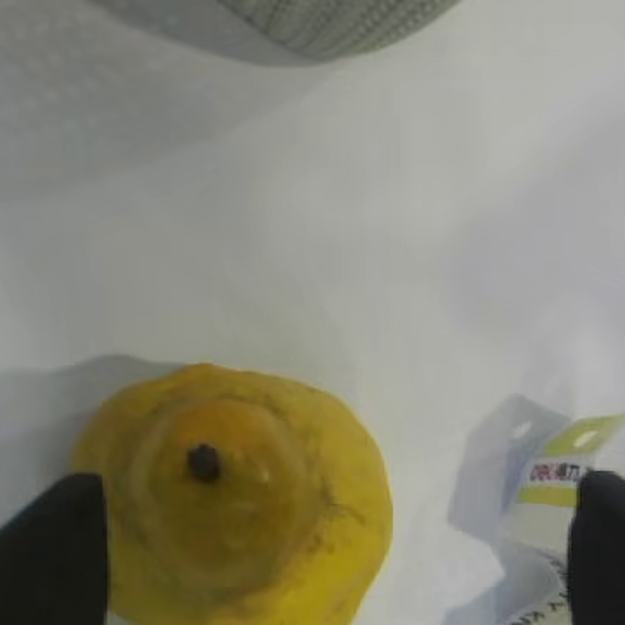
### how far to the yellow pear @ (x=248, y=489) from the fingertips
3.1 cm.

